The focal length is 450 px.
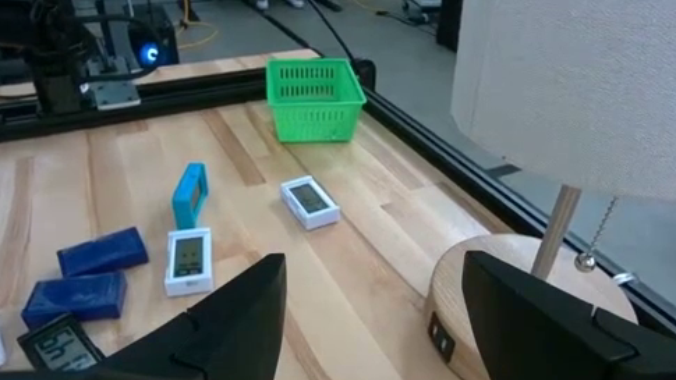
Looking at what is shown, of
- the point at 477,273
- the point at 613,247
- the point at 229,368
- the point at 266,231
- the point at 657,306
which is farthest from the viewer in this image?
the point at 613,247

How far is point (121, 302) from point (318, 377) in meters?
0.159

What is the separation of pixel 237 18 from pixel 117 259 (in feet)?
12.816

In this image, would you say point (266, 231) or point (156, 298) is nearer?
point (156, 298)

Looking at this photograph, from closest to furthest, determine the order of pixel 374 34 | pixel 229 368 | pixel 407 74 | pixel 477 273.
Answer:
pixel 229 368 → pixel 477 273 → pixel 407 74 → pixel 374 34

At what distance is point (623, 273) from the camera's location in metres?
0.357

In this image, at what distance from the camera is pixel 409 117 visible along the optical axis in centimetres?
60.0

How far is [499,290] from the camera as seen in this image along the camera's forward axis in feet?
0.282

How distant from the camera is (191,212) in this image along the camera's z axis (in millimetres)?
407

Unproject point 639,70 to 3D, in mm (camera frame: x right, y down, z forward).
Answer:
(106, -42, 157)

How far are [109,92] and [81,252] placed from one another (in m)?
0.296

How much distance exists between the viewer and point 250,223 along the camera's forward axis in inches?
16.80

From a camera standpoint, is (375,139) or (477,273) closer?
(477,273)

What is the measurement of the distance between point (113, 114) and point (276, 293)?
563 mm

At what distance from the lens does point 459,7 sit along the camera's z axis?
3294 mm

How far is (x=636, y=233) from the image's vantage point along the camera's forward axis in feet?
5.914

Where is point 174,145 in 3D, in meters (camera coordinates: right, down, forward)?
(-0.194, -0.053, 0.541)

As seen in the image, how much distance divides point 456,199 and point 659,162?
303mm

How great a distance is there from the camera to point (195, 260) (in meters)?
0.362

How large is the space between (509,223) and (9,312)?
426mm

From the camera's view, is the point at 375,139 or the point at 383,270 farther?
the point at 375,139

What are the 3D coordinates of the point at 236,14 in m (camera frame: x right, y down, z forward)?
(-0.894, -1.546, 4.019)

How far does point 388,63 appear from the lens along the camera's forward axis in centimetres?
316.5
